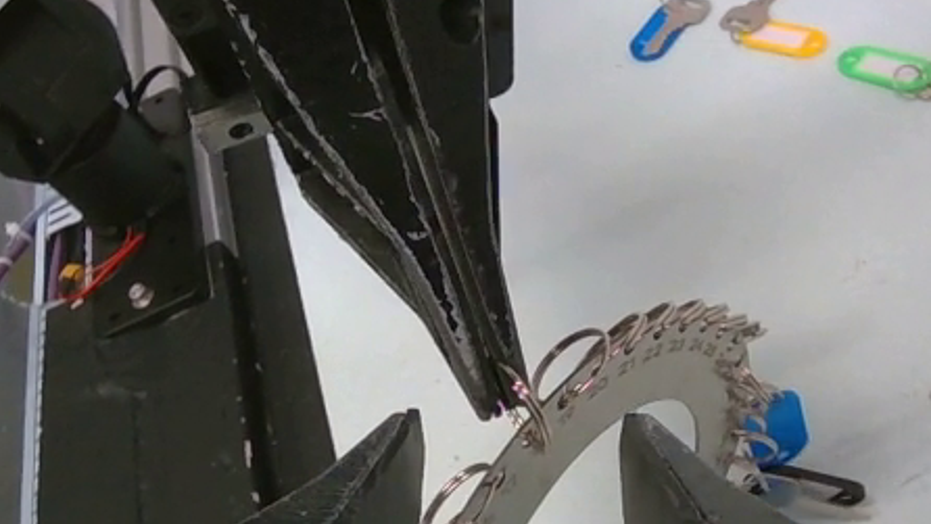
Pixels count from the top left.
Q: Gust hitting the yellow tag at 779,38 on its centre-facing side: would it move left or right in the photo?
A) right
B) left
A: A) right
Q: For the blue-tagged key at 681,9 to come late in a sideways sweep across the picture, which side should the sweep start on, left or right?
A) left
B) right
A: A) left
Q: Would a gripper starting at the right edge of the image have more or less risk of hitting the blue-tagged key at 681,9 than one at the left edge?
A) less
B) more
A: B) more
